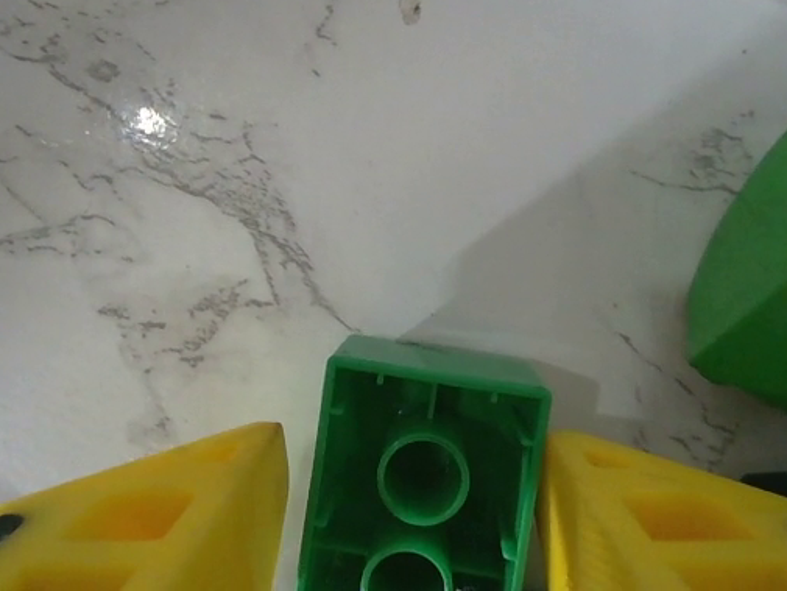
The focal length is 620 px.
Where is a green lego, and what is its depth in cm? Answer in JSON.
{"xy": [430, 431], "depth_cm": 9.1}
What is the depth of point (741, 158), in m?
0.106
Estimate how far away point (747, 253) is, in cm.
9.1
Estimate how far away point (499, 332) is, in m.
0.108
